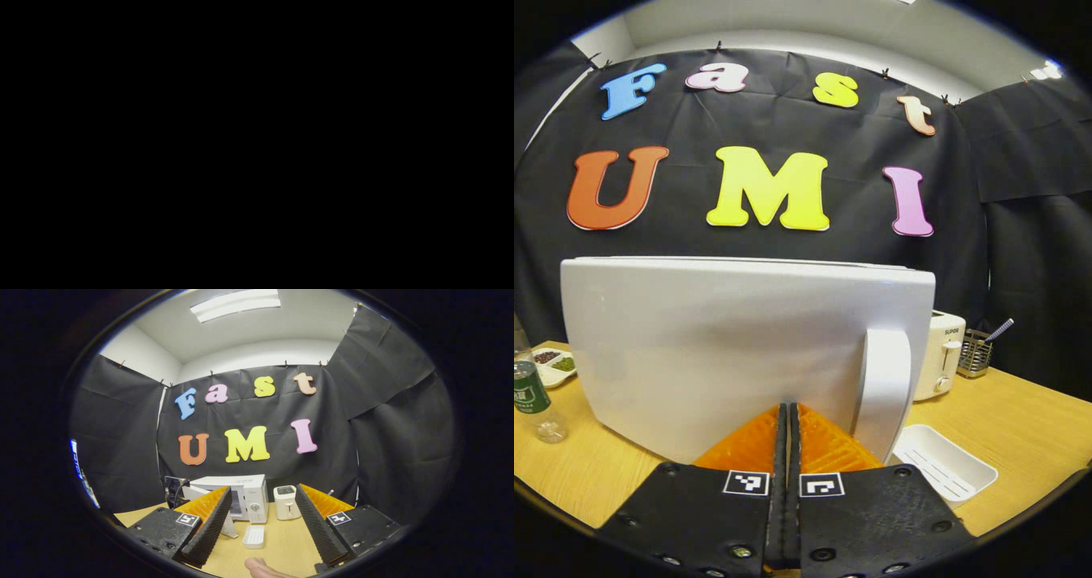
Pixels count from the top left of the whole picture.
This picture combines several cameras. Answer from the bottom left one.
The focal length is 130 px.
1. Give me the range from the camera to the surface at <257, 502>. [meters]
0.500
2. Identify whichever of the surface at <242, 393> and the surface at <268, 339> lies farther from the camera.
surface at <268, 339>
3. I'm checking: the surface at <229, 353> further than 1 m from the camera? (yes/no)
Yes
4. delta depth the surface at <339, 377> vs the surface at <294, 490>? [meters]
0.279
5. What depth would a depth sensor at the camera report for the surface at <224, 452>? [meters]
1.023
